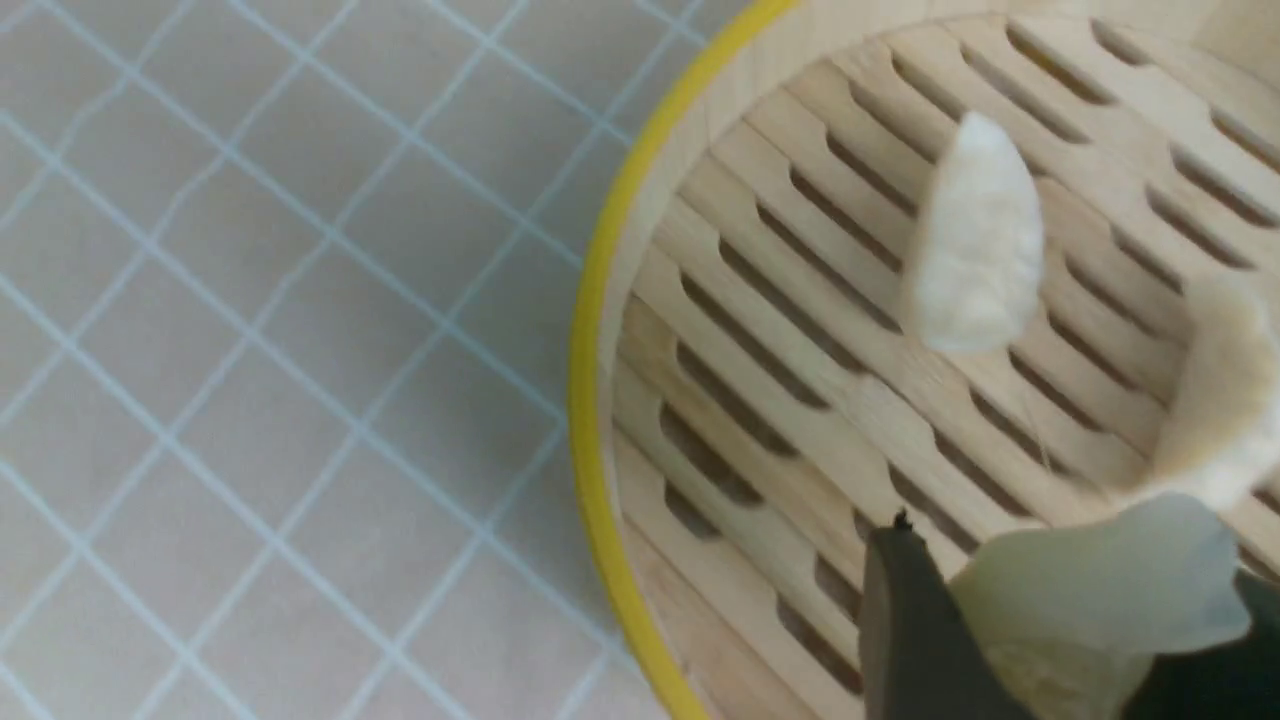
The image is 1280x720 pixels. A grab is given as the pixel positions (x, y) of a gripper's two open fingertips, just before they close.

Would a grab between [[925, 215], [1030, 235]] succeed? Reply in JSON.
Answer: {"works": false, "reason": "too_narrow"}

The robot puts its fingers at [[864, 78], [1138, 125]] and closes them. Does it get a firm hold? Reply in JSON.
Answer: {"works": false, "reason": "misses"}

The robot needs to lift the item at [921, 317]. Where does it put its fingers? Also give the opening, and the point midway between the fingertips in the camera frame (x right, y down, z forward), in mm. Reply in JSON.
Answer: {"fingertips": [[830, 309], [1082, 164]], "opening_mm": 76, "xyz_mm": [76, -36, 234]}

